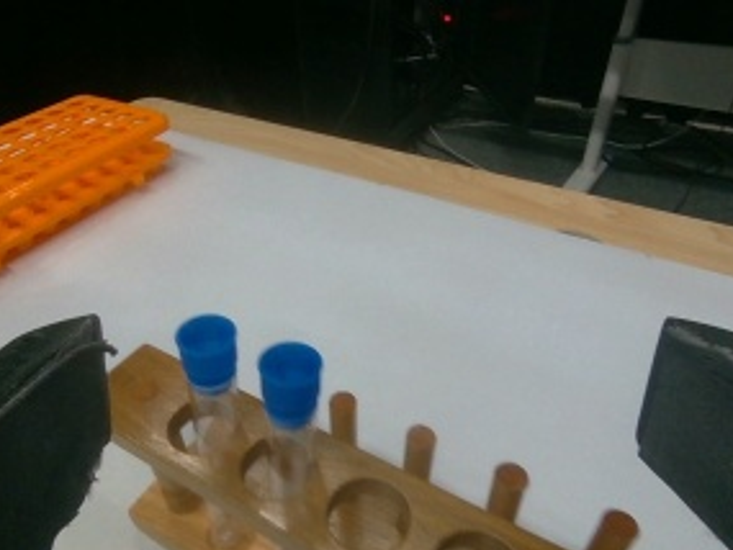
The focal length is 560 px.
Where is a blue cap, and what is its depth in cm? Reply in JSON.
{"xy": [291, 363], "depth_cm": 14.3}
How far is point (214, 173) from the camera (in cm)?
49.0
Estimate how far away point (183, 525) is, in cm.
22.6
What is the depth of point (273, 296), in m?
0.36
